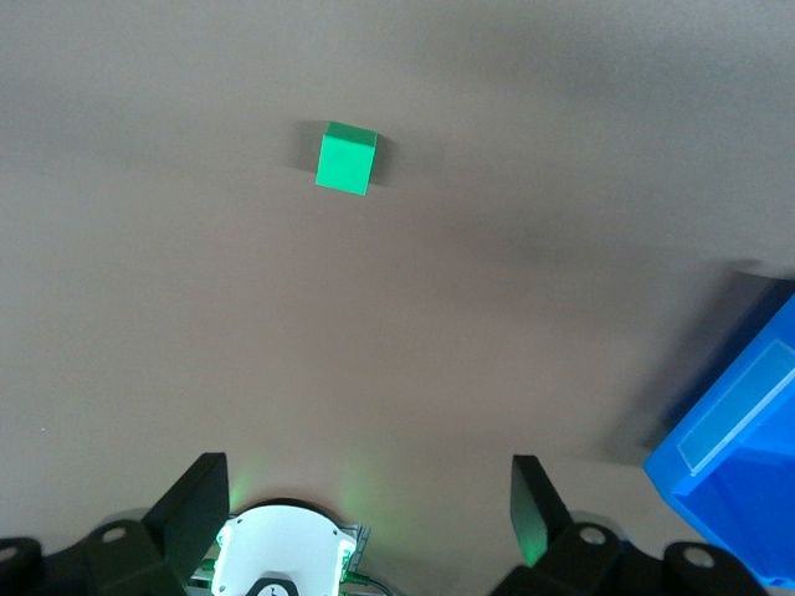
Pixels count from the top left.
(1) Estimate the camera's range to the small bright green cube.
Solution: Around 12.4in.
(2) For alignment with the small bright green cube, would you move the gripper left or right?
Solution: For the small bright green cube, it's left.
